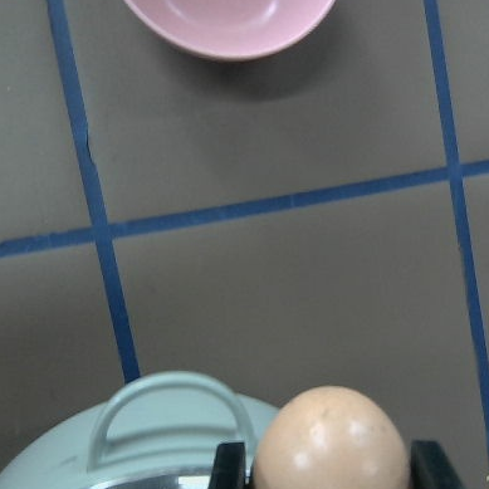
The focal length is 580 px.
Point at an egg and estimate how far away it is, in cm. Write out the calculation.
Pixel: (331, 485)
Opposite edges: (252, 476), (409, 476)
Span in the image = 409 - 252 = 157 px
Real span ≈ 3.9 cm
Distance = focal length × real span / span in the image = 580 × 3.9 / 157 = 14.4 cm
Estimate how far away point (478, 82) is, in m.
0.400
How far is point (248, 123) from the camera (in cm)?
36.9
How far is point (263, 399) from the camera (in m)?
0.383
